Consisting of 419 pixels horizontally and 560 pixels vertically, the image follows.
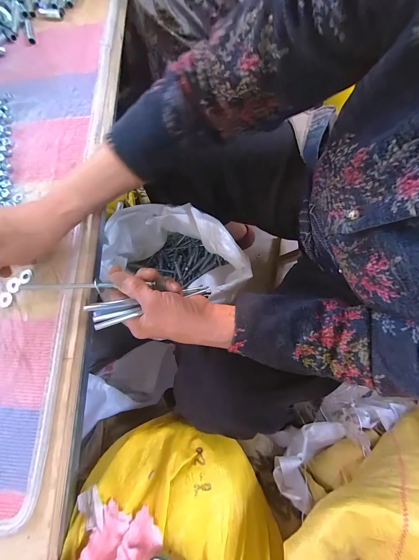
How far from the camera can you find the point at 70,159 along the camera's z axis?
0.360m

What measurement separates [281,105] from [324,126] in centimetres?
16.7

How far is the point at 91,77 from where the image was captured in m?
0.397

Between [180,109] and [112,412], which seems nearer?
[180,109]

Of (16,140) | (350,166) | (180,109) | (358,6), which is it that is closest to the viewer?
(358,6)

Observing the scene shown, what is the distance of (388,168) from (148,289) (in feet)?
0.790

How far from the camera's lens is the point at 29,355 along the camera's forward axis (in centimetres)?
29.6

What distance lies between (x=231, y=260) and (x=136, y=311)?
22.2cm

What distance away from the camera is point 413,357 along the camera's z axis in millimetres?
228

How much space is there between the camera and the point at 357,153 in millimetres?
212

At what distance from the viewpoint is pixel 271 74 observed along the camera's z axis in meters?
0.203

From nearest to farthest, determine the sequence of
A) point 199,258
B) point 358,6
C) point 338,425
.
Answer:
point 358,6, point 338,425, point 199,258

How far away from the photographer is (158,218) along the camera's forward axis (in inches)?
18.98

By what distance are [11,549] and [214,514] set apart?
0.741 ft

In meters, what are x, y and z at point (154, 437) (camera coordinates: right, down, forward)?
(-0.081, 0.232, 0.356)

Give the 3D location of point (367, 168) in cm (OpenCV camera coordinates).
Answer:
(13.4, -9.4, 21.0)

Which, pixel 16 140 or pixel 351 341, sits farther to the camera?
pixel 16 140

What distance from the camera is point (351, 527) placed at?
25.9 cm

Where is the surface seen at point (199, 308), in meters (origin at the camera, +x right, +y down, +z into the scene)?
(-0.011, 0.031, 0.267)

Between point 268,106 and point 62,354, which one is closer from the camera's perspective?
point 268,106

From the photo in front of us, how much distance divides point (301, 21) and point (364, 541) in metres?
0.477

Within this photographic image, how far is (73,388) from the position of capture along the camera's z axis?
0.293m

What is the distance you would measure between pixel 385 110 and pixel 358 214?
79mm
